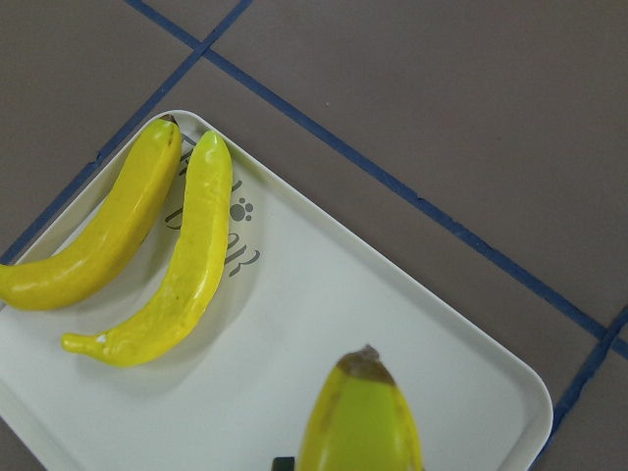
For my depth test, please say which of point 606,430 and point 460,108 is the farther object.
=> point 460,108
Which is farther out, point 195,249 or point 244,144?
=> point 244,144
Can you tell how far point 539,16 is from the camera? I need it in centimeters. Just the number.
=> 38.8
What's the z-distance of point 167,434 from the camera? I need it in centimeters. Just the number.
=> 33.0
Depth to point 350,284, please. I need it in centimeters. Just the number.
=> 34.5
